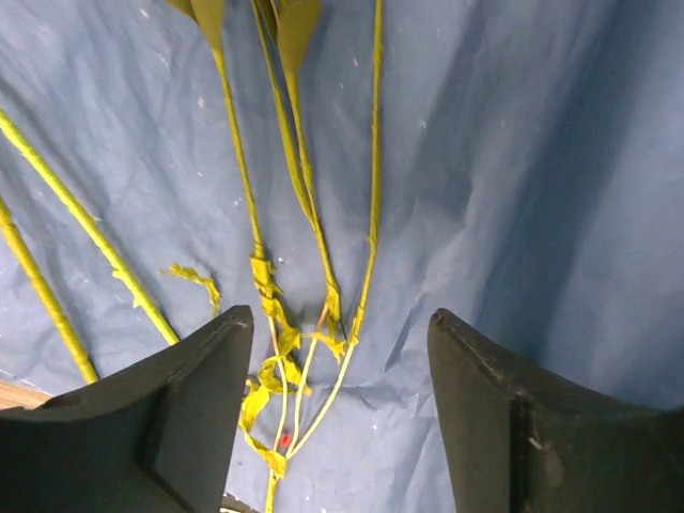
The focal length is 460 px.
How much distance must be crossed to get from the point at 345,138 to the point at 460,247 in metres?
0.065

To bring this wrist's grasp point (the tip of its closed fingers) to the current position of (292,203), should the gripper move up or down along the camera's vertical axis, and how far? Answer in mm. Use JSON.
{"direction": "up", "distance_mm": 42}

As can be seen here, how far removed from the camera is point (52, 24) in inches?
6.45

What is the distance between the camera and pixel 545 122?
6.67 inches

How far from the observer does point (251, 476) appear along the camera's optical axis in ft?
0.909

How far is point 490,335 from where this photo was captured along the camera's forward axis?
216 mm

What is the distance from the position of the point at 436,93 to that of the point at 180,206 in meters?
0.114

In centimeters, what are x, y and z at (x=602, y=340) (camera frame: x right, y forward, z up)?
(12.3, 21.6, -4.0)

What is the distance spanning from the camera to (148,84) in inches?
6.79

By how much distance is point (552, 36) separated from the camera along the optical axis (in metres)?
0.155

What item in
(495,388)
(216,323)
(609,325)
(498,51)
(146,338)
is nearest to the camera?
(495,388)

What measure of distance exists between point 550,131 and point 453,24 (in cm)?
5.4

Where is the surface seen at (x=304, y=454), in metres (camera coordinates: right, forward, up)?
(-0.022, 0.268, -0.116)

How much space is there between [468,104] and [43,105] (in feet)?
0.531

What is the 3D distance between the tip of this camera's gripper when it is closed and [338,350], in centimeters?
7.4

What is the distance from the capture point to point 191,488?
9.4cm

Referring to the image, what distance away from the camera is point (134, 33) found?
0.537 ft

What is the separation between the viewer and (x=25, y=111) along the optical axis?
0.180 metres

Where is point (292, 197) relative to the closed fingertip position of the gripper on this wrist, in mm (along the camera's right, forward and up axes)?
(-19, 41, 44)

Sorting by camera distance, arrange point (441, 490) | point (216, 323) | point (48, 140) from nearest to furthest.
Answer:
point (216, 323) → point (48, 140) → point (441, 490)

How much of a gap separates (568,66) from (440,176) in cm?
5.7

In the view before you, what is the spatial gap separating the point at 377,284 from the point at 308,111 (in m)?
0.080

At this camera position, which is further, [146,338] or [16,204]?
[146,338]

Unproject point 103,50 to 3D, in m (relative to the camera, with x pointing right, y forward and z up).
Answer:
(-0.086, 0.167, 0.074)

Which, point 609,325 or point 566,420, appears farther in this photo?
point 609,325

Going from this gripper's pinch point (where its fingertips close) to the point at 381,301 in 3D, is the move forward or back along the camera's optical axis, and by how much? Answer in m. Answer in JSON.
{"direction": "forward", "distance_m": 0.062}
